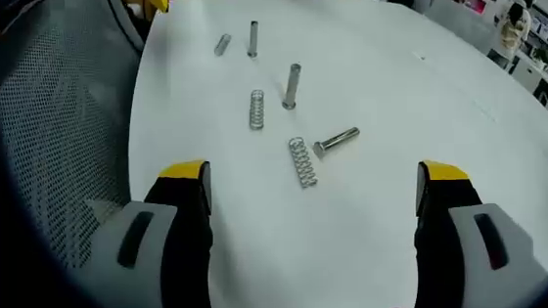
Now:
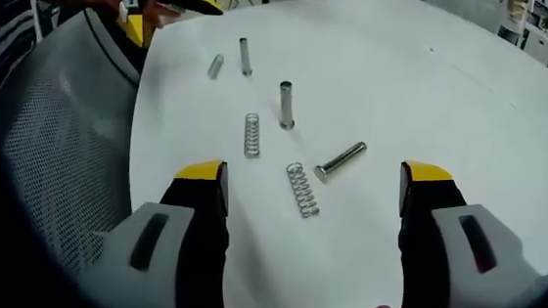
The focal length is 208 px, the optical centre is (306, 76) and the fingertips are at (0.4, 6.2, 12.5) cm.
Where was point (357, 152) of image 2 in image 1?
[351, 136]
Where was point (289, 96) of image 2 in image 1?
[296, 77]
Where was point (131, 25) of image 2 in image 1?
out of view
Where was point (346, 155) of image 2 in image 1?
[342, 137]
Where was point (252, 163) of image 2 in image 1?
[256, 135]
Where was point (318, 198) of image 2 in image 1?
[316, 171]
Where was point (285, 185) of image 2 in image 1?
[286, 157]
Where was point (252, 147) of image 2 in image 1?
[257, 121]
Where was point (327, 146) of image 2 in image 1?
[325, 127]
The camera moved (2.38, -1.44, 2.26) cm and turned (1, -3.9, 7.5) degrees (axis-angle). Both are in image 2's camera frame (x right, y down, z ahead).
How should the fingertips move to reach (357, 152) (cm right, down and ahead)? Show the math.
In image 1: (351, 136)
Lens distortion: too large to triangulate
Depth by eye ≈ 19.6 cm
Right of the camera ≈ 5.2 cm
Down from the camera ≈ 7.6 cm
Offset = (right, down, depth) - fingertips = (5.2, 7.6, 19.6) - (0.4, 6.2, 12.5) = (4.8, 1.4, 7.1) cm
Between the fingers? no
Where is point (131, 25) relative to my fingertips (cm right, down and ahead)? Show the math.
In image 1: out of view, so can't triangulate
Depth by eye ≈ 17.3 cm
Right of the camera ≈ -20.4 cm
Down from the camera ≈ -5.9 cm
Offset = (right, down, depth) - fingertips = (-20.4, -5.9, 17.3) - (0.4, 6.2, 12.5) = (-20.8, -12.1, 4.8) cm
Between the fingers? no
